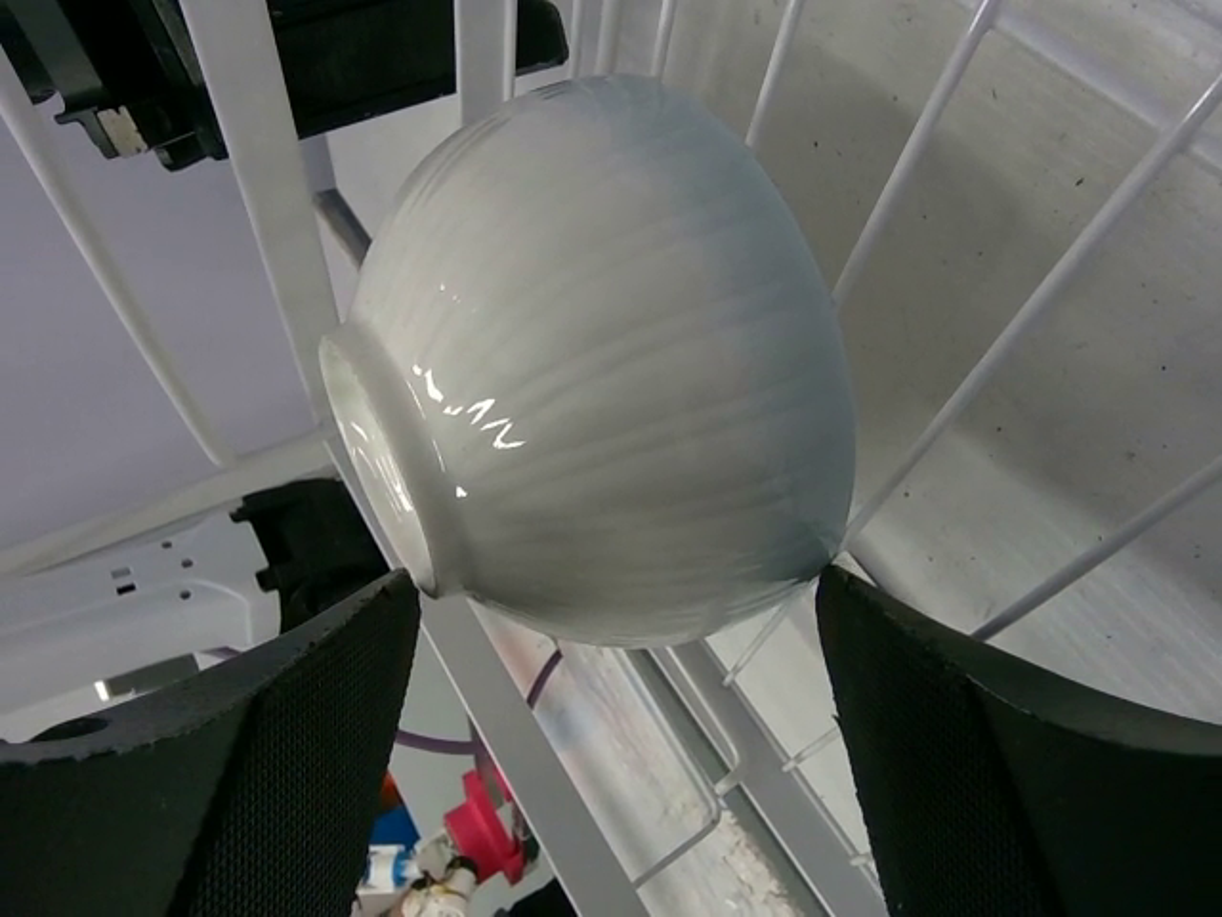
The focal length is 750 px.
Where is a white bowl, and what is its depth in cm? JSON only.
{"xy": [587, 373], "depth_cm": 9.9}
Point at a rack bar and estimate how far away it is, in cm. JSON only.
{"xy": [1173, 138], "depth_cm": 10.9}
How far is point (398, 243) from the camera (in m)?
0.112
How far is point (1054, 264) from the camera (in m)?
0.131
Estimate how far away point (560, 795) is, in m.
0.187
